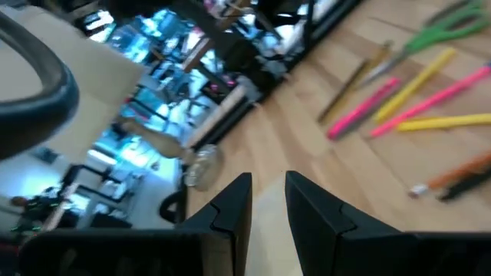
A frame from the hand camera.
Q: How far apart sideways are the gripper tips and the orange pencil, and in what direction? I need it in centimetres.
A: Right: 22.2 cm.
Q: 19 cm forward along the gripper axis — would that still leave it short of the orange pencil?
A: No.
